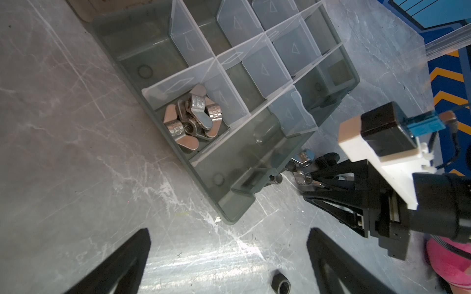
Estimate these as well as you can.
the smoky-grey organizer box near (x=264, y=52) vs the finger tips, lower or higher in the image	higher
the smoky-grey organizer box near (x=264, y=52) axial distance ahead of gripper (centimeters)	16.0
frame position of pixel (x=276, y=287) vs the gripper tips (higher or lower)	lower
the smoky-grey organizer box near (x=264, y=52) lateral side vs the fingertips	right
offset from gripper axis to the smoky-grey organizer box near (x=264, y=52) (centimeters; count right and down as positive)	4.4, -9.1
